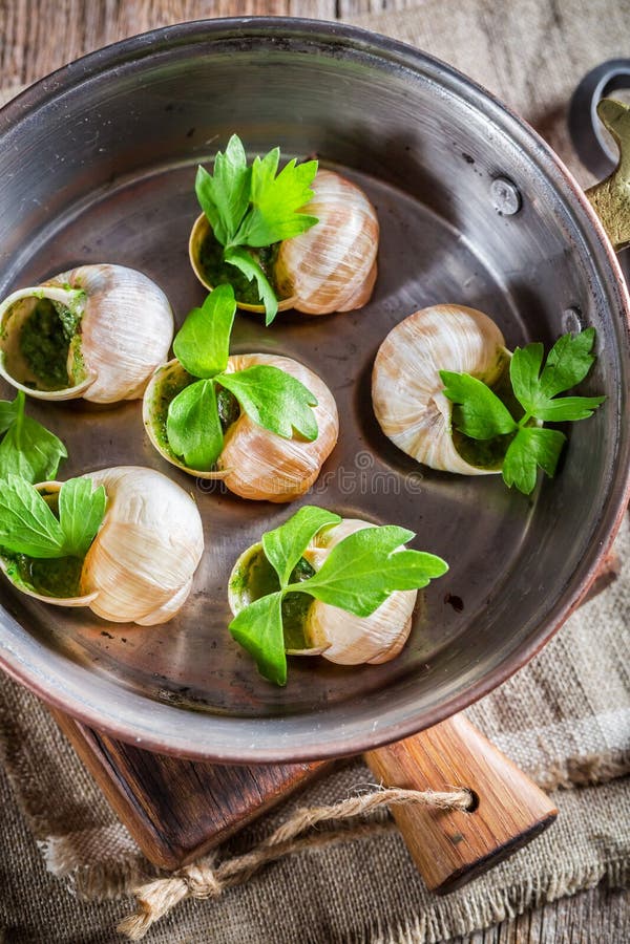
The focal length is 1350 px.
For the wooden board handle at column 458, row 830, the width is 28 mm.
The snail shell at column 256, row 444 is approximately 31 mm in width.
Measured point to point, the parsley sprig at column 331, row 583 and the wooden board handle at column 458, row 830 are 59 mm apart.
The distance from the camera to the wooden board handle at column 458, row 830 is 277 mm.
